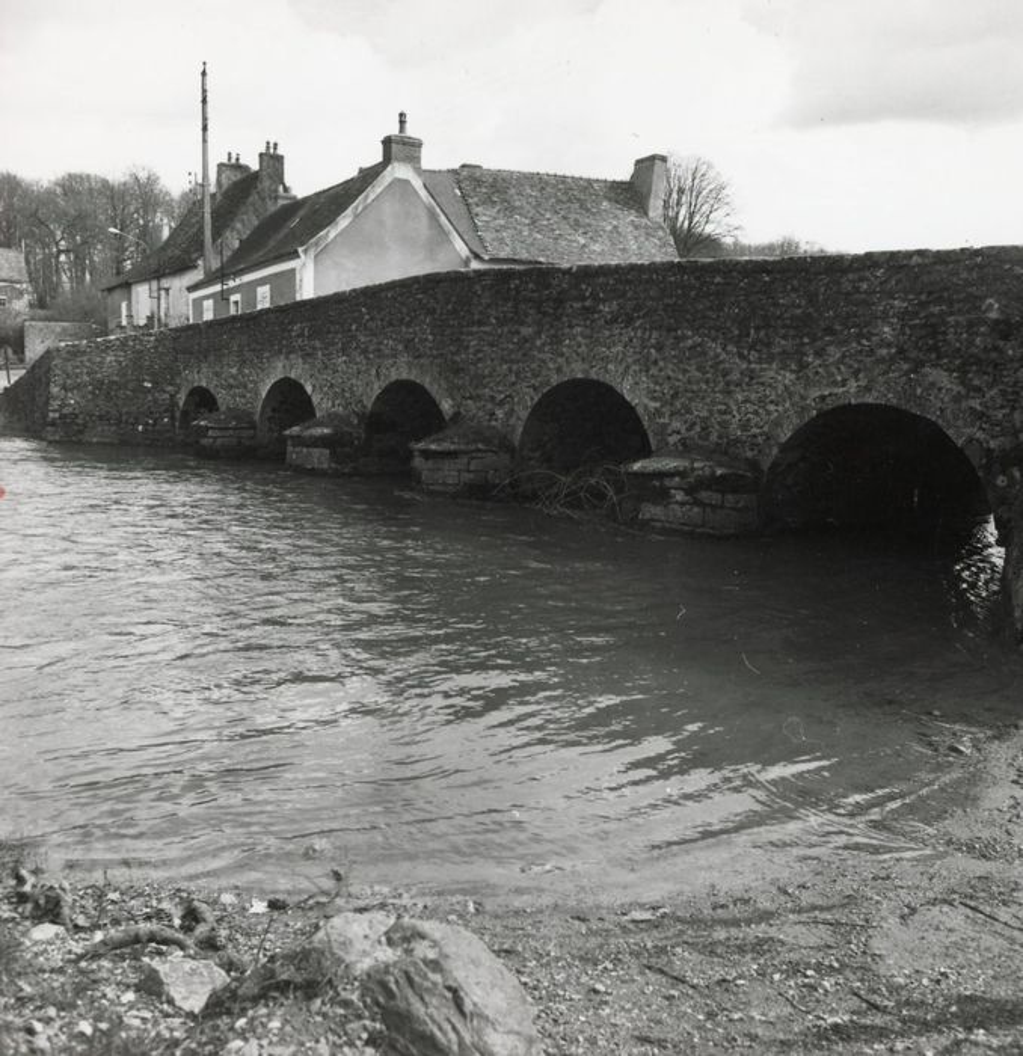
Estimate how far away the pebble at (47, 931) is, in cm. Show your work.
Edges: (28, 934), (66, 934)
Real span ≈ 10.4 cm
Span in pixels = 66 - 28 = 38 px
Focal length ≈ 990 px
Distance from the camera = focal length · real span / span in pixels = 990 · 10.4 / 38 = 270.9 cm
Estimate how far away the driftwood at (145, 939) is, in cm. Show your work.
Edges: (83, 950), (194, 944)
Real span ≈ 30.2 cm
Span in pixels = √((194 - 83)² + (950 - 944)²) = 111 px
Distance from the camera = focal length · real span / span in pixels = 990 · 30.2 / 111 = 269.4 cm
